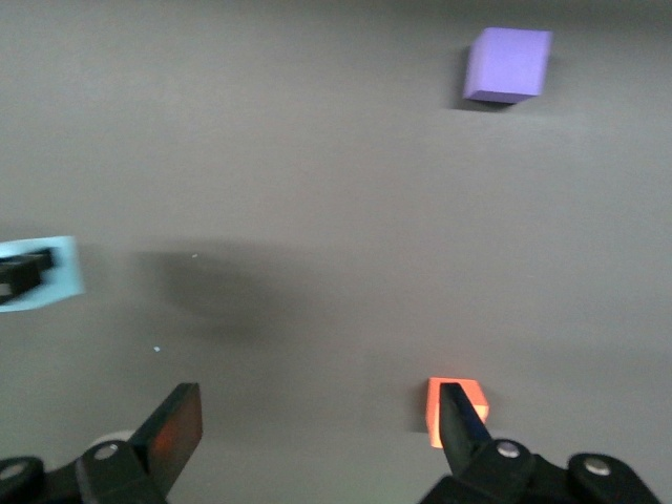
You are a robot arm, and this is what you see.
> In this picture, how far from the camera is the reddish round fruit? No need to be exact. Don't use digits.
no reddish round fruit in view
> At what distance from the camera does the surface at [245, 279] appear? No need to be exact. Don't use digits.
fifty-three centimetres
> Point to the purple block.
[508, 64]
